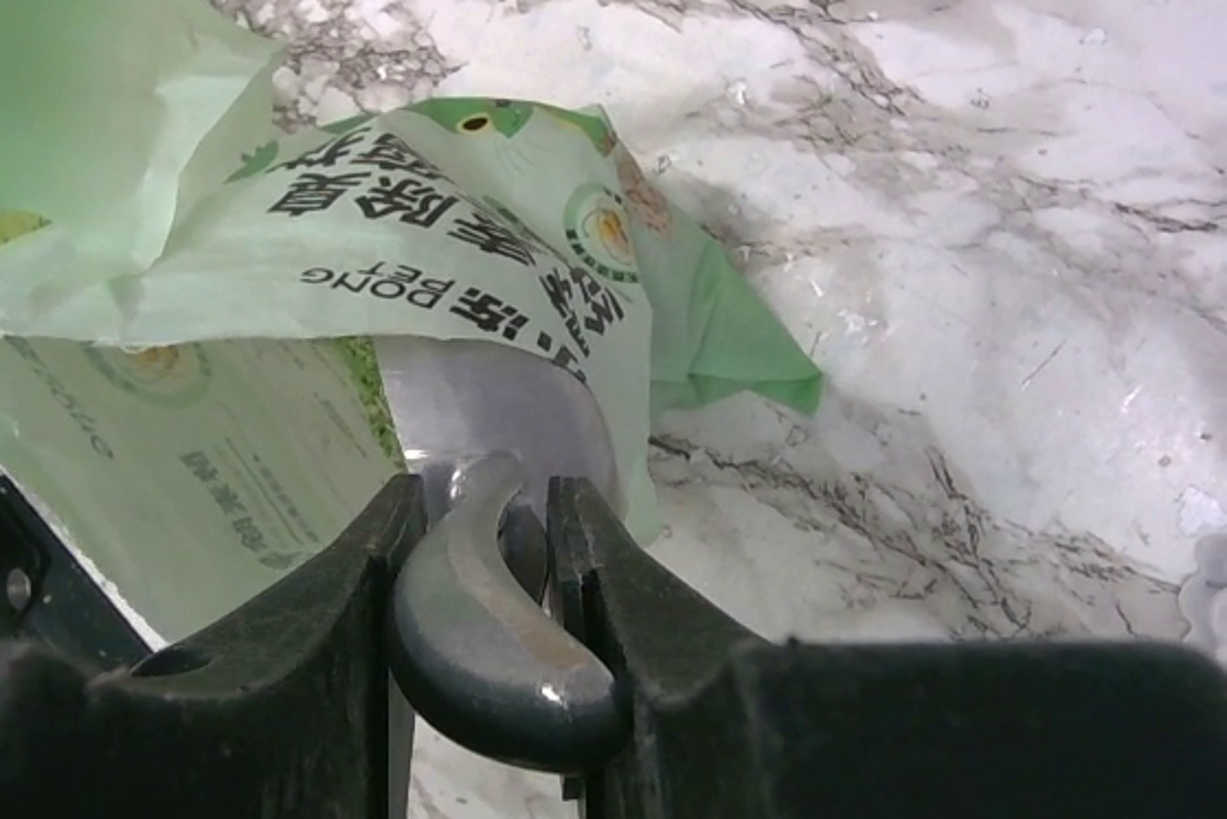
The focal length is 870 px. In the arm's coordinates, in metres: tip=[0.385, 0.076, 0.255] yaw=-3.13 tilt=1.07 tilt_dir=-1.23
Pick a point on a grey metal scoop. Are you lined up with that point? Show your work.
Grey metal scoop: at (492, 422)
Spot straight below the gripper: (804, 476)
Offset right in the picture ≈ -0.009 m
Offset up in the picture ≈ 0.012 m
Picture right, in the arm's axes = (cos(yaw), sin(yaw)) = (cos(-3.13), sin(-3.13)) = (-1.000, -0.012)
Picture up, in the arm's axes = (-sin(yaw), cos(yaw)) = (0.012, -1.000)
Move = offset right × picture right + offset up × picture up = -0.009 × (-1.000, -0.012) + 0.012 × (0.012, -1.000) = (0.009, -0.012) m
New position = tip + move = (0.385, 0.076) + (0.009, -0.012) = (0.394, 0.064) m
Length of the move = √(0.009² + (-0.012)²) = 0.015 m
Lined up (within 0.02 m)? 0.015 < 0.02, so yes
